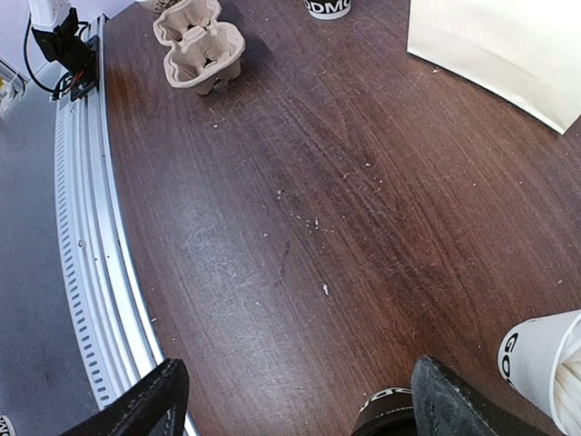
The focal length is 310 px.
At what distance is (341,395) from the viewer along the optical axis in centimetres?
23.5

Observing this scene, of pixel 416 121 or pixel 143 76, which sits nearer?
pixel 416 121

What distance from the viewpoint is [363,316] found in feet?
0.828

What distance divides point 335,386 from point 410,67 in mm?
345

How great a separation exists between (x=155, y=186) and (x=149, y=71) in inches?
8.57

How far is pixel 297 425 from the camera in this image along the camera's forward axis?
0.234 m

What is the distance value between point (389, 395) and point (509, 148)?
0.265 meters

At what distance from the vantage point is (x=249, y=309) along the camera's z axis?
0.902 feet

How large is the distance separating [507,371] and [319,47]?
0.402 meters

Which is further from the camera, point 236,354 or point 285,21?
point 285,21

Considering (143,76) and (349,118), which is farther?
(143,76)

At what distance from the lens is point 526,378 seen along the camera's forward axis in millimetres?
151

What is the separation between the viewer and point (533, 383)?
13.8 cm

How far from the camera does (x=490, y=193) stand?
256 mm

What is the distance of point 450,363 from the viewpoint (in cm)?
22.2

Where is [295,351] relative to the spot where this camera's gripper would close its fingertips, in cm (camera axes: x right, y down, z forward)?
(-0.1, 6.6, 16.3)

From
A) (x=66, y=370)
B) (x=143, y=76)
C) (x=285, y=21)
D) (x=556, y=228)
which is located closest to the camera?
(x=556, y=228)

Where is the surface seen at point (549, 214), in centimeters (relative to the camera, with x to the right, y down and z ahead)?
(25.5, -0.1, 23.5)

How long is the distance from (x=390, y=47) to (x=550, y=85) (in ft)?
0.641

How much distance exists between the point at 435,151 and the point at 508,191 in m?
0.086

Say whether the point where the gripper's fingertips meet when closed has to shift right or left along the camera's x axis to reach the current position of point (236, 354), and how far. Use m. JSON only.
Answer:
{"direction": "left", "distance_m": 0.056}

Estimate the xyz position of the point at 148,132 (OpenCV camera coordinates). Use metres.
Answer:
(-0.196, -0.111, 0.370)

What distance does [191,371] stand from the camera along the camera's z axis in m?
0.267

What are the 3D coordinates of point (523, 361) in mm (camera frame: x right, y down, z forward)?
(163, 104, 161)

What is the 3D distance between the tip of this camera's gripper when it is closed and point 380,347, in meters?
0.175

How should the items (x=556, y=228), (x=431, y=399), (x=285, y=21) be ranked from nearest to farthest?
1. (x=431, y=399)
2. (x=556, y=228)
3. (x=285, y=21)

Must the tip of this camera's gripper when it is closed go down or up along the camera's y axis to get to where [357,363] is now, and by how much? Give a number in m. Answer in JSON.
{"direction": "down", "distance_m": 0.073}
